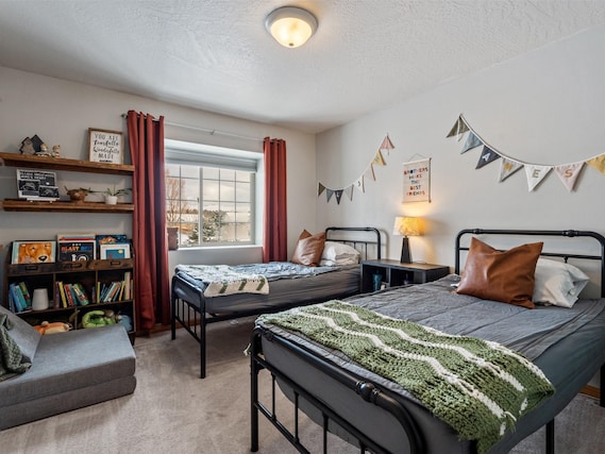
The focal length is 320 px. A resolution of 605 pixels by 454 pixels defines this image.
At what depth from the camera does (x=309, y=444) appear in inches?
64.8

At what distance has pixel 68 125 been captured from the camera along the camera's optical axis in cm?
296

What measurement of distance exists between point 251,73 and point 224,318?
208 cm

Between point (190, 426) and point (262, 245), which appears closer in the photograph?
point (190, 426)

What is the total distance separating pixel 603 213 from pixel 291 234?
3125 millimetres

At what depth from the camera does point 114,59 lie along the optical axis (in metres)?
2.54

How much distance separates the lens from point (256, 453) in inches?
62.4

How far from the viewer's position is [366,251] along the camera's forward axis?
380 centimetres

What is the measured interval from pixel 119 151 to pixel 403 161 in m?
2.88

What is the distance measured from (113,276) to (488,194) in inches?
141

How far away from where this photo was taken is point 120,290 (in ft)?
9.76

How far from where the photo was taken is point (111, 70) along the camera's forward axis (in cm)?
273

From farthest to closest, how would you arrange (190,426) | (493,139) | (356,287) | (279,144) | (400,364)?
(279,144) > (356,287) > (493,139) > (190,426) > (400,364)

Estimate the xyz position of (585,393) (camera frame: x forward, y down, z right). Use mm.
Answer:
(2129, 1140, 1932)

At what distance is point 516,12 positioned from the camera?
1930mm

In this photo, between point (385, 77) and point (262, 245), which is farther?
point (262, 245)

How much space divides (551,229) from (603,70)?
3.56 feet

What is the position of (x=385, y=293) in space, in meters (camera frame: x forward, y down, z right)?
(2.13, 0.45, 0.56)

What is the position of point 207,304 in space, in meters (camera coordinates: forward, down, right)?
(2.45, 0.60, -0.73)

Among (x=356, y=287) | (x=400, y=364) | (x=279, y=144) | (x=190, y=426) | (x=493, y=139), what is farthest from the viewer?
(x=279, y=144)

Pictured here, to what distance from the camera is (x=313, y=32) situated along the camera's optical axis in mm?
2097

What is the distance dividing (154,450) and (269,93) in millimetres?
2928

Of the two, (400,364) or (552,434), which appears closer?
(400,364)
